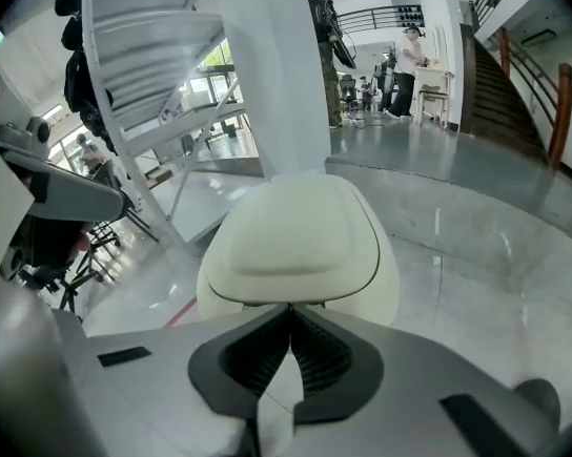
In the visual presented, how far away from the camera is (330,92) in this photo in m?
1.223

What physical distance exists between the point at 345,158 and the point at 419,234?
0.464 meters

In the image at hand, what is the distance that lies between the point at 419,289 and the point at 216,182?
133.5cm

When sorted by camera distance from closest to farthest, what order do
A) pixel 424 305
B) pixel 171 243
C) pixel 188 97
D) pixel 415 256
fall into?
pixel 424 305 < pixel 415 256 < pixel 171 243 < pixel 188 97

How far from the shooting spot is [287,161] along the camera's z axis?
55.1 centimetres

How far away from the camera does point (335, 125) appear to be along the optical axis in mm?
1471

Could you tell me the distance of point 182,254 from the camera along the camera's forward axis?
864 millimetres

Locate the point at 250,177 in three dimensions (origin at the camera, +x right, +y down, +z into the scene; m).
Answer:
(-0.244, -0.352, 1.033)

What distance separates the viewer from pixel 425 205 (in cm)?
45.7

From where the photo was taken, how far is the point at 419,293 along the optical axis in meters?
0.424

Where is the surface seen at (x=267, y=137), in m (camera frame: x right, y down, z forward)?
(-0.072, -0.343, 0.536)

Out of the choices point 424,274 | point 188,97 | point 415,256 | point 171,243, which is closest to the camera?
point 424,274

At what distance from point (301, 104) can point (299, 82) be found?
0.074 metres

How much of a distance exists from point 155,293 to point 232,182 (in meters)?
0.828

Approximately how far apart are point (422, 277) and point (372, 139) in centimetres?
89.4

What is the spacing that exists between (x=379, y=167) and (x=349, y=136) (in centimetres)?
69.2

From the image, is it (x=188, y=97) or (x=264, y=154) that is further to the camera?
(x=188, y=97)

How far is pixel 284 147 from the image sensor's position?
0.520 m

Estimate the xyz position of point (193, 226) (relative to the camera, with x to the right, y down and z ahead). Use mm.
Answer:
(-437, -7, 693)

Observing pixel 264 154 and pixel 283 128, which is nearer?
pixel 283 128

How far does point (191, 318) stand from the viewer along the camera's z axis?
22.13 inches

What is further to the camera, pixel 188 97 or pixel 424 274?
pixel 188 97

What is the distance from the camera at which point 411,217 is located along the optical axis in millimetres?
523
